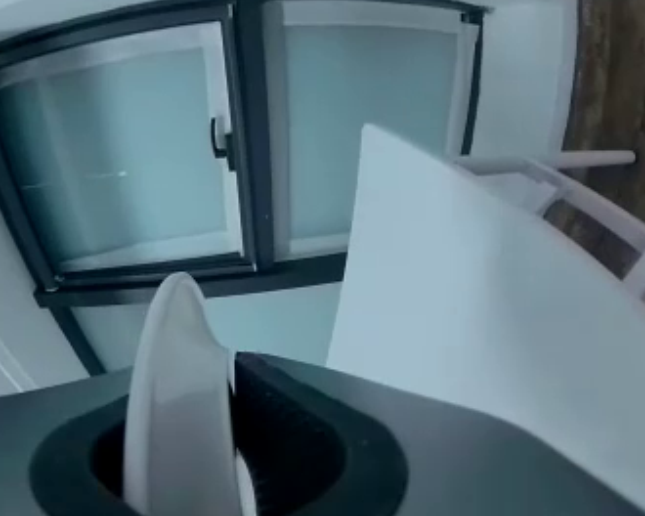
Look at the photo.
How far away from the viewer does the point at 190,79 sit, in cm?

Somewhere near 64.5 cm.

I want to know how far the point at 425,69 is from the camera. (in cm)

It's about 85.9 cm away.

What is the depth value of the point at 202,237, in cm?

95.2 cm from the camera.

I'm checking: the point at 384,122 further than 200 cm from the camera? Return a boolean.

false

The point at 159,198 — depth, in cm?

Close to 81.4 cm.

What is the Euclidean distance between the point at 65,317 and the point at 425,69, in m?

About 1.668 m apart.

